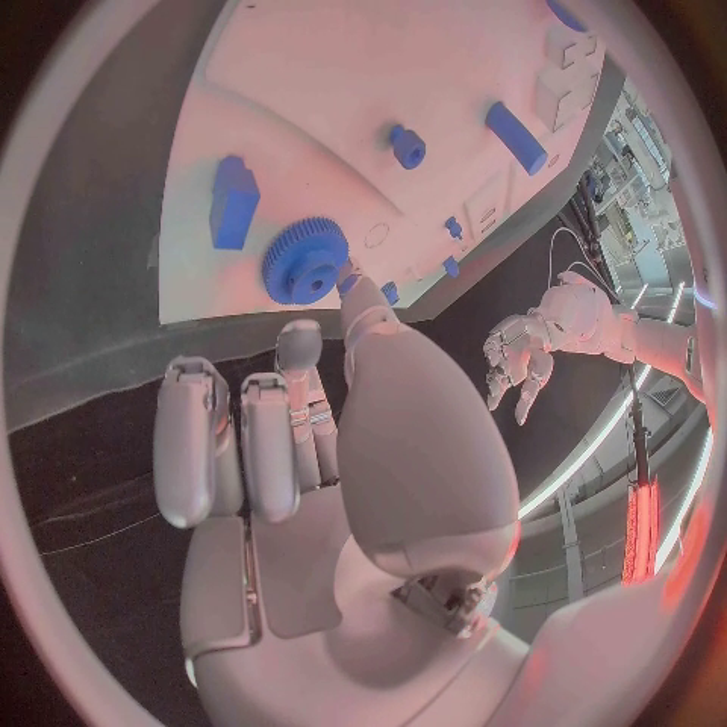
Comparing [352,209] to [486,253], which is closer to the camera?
[352,209]

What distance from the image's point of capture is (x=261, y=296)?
0.141 meters

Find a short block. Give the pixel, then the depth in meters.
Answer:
[230,199], 0.051 meters

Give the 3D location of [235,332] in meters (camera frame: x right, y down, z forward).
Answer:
(-0.108, -0.022, 0.163)

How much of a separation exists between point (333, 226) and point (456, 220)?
163mm

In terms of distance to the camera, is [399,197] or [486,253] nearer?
[399,197]

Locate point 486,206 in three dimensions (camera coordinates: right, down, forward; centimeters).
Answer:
(15.0, -14.5, 18.0)

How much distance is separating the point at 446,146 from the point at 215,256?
141mm

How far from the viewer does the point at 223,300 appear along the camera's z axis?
0.389 feet

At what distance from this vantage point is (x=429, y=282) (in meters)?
0.350

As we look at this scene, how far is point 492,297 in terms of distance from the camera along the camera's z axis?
2.168ft

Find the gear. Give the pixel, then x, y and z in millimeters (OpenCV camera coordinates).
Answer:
(309,262), at (-28, -48, 115)

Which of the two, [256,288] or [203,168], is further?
[256,288]

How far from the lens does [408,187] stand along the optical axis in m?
0.110

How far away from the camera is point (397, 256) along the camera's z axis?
20.7cm

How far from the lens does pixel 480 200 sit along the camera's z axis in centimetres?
16.7

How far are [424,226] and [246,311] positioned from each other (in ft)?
0.575

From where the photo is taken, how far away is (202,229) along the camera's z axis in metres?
0.072
